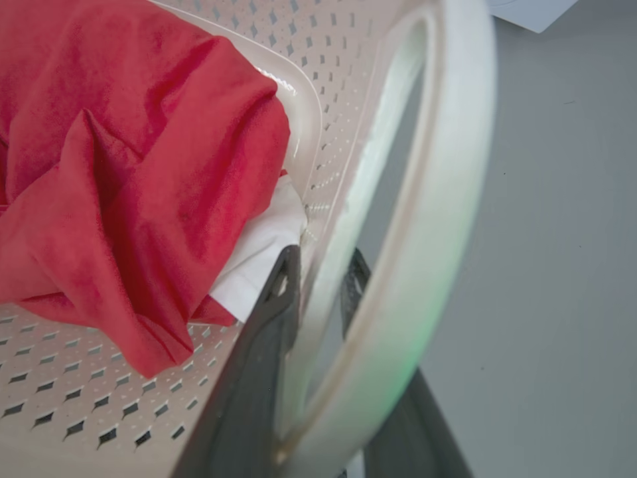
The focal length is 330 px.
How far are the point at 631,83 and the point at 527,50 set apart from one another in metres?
0.166

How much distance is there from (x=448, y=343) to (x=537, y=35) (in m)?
0.449

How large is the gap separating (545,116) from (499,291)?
25.1cm

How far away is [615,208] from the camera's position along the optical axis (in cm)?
43.3

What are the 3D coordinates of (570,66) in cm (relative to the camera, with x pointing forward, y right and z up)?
(45.3, 36.0, 24.7)

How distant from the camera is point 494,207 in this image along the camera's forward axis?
1.401 feet

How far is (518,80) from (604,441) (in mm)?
483

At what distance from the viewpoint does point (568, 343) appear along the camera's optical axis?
0.406 meters

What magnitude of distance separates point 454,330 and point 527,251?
14.5 centimetres

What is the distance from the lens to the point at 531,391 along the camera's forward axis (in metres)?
0.396

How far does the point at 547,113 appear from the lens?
44.4cm

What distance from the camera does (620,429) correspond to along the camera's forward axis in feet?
1.295

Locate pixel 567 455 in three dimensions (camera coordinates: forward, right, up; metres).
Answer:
(0.389, 0.306, -0.266)

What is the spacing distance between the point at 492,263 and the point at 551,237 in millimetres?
90

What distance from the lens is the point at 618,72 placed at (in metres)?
0.455

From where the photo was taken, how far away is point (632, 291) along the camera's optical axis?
0.417m

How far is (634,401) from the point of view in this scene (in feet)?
1.307

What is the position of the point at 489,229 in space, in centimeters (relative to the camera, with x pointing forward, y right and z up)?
(42.4, 22.1, 1.3)
